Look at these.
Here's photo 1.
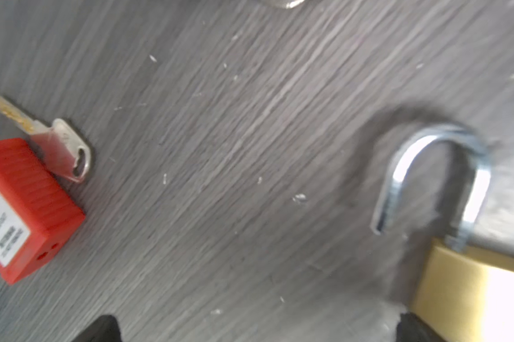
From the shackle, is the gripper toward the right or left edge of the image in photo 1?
Left.

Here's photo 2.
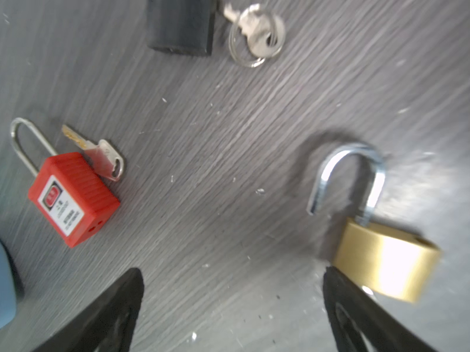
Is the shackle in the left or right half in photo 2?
Right.

